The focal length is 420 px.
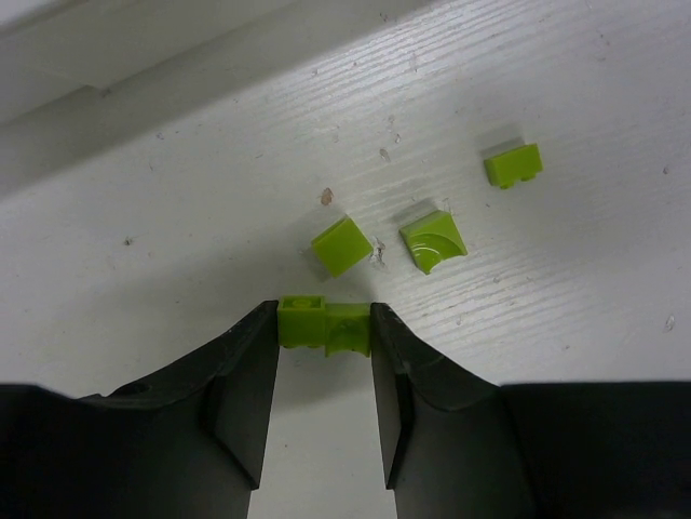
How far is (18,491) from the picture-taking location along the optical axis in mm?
35

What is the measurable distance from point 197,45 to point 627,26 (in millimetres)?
144

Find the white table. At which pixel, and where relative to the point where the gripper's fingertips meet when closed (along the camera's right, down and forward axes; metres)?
[163, 249], offset (-0.058, -0.022, -0.004)

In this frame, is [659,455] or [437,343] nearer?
[659,455]

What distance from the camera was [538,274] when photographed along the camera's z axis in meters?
0.16

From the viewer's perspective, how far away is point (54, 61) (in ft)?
0.33

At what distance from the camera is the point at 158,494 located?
0.06 metres

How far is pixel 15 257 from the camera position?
0.469 ft

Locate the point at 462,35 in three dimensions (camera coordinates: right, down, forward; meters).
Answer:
(0.038, -0.076, 0.139)

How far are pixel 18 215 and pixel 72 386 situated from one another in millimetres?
63

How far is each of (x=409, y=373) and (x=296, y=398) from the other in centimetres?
8.8

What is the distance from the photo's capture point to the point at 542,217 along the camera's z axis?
153 mm

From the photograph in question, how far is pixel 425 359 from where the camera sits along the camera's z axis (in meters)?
0.09

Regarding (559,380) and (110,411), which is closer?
(110,411)

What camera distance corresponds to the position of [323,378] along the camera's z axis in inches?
6.30

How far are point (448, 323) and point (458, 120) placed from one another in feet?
0.24

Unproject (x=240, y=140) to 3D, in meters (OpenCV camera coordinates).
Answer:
(-0.036, -0.042, 0.141)

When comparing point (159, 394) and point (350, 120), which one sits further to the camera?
point (350, 120)
